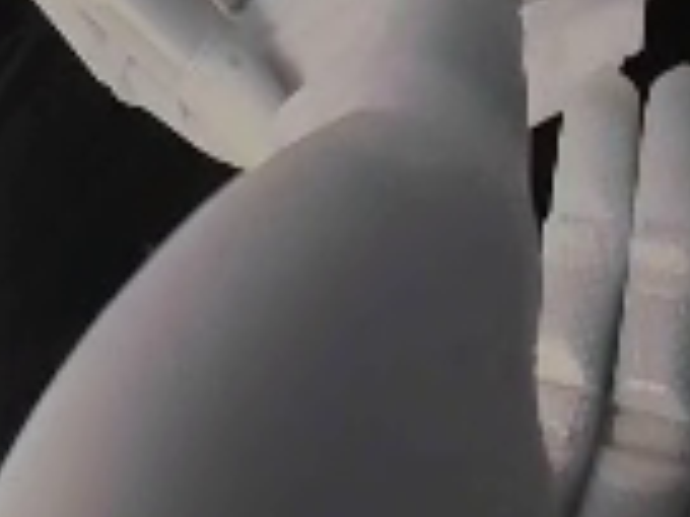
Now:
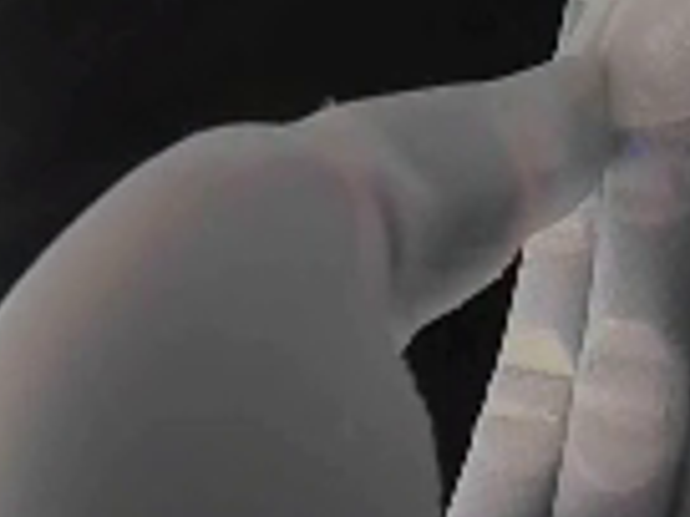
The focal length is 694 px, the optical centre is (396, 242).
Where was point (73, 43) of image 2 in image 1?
[45, 209]
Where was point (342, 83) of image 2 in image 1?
hidden
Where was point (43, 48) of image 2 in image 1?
[17, 214]
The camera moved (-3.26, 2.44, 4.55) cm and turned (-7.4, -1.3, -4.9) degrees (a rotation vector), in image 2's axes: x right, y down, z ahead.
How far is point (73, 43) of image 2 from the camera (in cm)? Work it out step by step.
Same point in image 1: (45, 209)
Lens distortion: too large to triangulate
Estimated depth ≈ 98.7 cm
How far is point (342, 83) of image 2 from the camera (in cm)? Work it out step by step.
Same point in image 1: hidden, so can't triangulate
Estimated depth ≈ 69.2 cm
